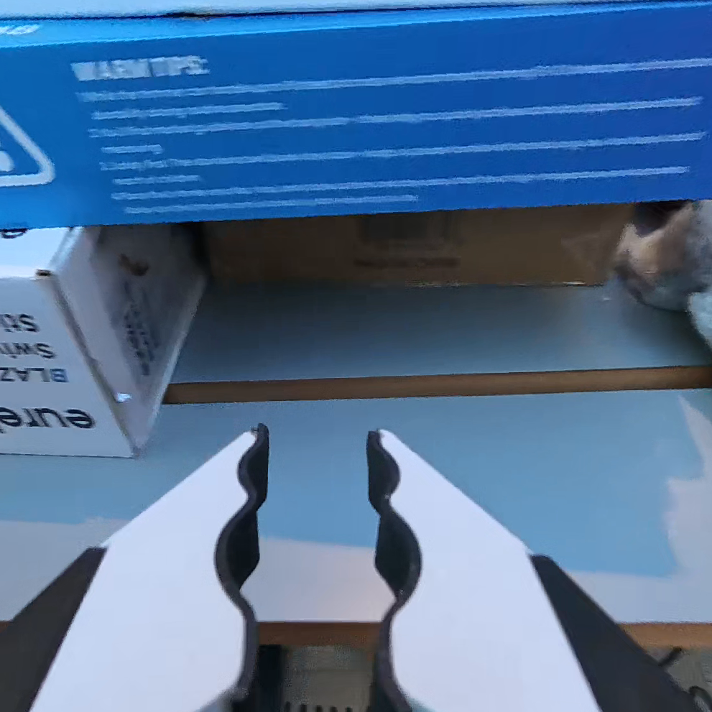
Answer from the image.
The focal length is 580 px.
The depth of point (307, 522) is 31.1 cm.
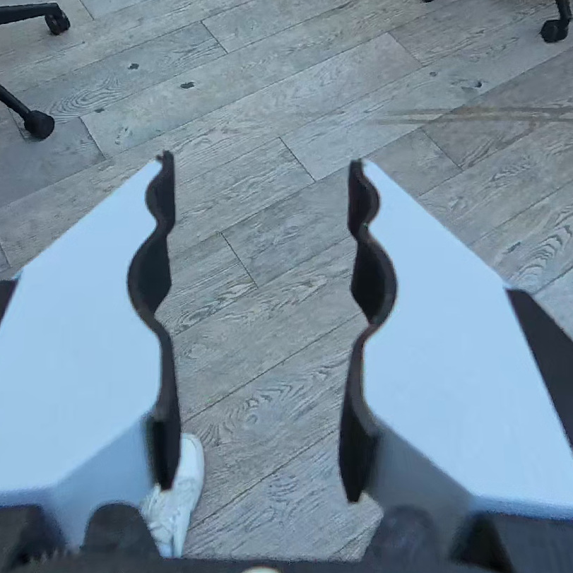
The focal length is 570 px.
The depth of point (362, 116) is 146.6 cm.
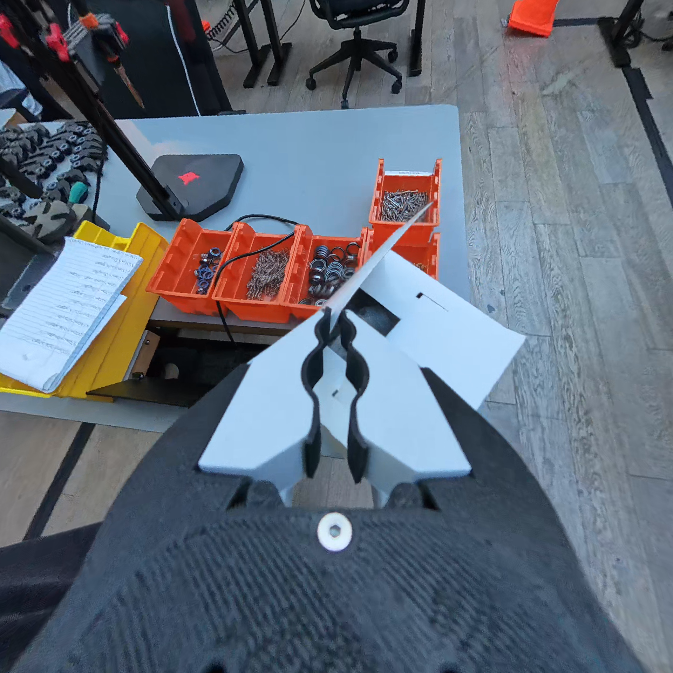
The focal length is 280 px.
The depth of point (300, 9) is 255.8 cm.
